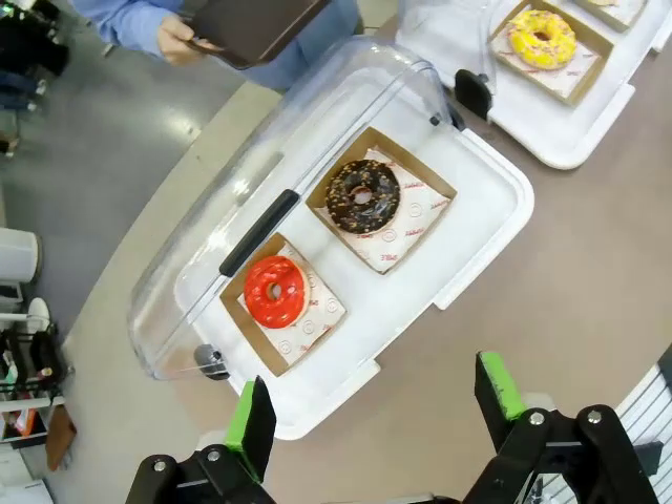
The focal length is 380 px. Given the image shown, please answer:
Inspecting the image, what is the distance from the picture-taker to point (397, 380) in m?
0.447

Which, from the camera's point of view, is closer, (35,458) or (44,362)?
(44,362)

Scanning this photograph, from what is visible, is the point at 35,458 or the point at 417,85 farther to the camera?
the point at 35,458

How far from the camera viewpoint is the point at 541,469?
83 millimetres

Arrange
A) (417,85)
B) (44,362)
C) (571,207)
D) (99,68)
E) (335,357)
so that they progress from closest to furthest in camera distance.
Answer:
(417,85) → (571,207) → (335,357) → (44,362) → (99,68)

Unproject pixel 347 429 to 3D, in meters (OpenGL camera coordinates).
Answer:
(0.015, -0.226, -0.462)

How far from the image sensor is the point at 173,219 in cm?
170.3

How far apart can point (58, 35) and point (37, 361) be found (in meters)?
3.199

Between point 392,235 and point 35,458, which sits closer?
point 392,235

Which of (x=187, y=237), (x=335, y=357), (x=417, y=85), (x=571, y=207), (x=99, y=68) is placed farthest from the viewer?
(x=99, y=68)

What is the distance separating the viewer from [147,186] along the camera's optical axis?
6.190 feet

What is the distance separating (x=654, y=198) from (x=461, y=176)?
0.262 metres

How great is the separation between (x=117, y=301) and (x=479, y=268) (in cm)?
194.2

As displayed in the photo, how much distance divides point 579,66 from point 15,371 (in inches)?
106.10

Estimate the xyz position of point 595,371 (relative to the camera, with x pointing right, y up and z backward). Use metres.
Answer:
(0.308, -0.135, -0.363)

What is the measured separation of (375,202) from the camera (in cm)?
44.6

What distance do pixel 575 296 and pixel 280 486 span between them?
0.475 meters

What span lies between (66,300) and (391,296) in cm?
246.3

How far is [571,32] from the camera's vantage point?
14.56 inches

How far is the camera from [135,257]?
1779 mm

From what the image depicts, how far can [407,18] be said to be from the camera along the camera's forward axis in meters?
0.298

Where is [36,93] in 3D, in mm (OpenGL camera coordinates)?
(-3046, 1660, -2748)

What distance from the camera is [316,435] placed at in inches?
18.73
